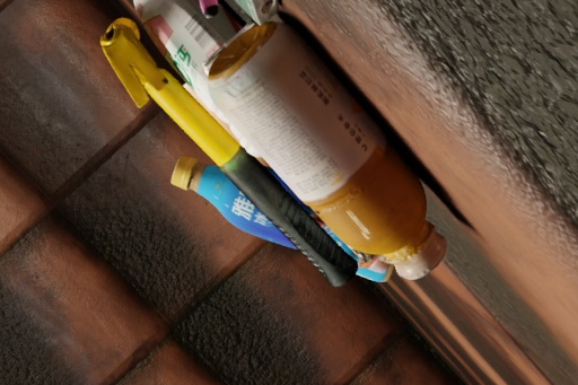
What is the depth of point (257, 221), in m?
0.926
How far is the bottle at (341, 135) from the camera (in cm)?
65.0
